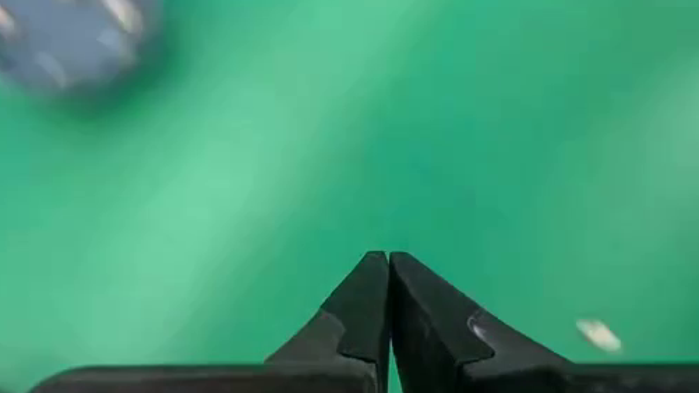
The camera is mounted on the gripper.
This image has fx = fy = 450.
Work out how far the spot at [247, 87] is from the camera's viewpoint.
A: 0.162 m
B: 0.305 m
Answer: B
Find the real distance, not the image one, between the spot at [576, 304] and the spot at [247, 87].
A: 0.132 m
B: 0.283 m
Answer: B
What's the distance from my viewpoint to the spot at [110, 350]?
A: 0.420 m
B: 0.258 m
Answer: B
